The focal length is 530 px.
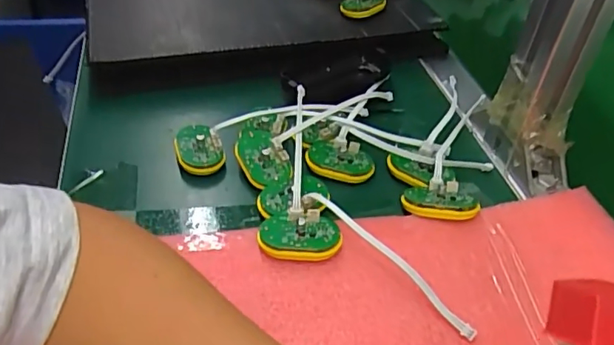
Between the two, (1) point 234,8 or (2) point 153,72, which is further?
(1) point 234,8

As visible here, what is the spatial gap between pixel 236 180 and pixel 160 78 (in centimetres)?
14.2

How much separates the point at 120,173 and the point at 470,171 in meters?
0.281

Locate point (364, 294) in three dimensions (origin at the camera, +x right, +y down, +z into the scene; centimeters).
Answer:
(3.6, 7.6, 32.8)

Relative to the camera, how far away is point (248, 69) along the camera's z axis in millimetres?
508

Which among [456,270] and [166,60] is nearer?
[456,270]

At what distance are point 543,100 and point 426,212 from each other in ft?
0.403

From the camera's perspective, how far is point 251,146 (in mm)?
418

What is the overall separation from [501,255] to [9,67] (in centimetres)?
86.8

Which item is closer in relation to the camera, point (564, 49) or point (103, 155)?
point (564, 49)

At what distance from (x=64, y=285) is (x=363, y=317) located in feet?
0.552

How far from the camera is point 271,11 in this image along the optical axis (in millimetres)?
570

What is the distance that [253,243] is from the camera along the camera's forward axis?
13.81 inches

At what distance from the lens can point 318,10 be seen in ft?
1.837

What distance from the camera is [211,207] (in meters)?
0.396

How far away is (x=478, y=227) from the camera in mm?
372

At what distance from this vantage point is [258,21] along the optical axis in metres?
0.544

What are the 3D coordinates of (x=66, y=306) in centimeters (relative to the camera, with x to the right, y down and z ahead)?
(-10.7, 5.9, 23.5)

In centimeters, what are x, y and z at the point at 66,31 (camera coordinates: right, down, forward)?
(-39.6, -23.2, 86.8)

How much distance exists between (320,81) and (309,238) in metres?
0.222

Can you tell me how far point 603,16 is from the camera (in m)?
0.356

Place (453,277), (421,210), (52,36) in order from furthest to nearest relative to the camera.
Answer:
(52,36) > (421,210) > (453,277)

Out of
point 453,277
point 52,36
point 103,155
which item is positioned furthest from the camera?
point 52,36
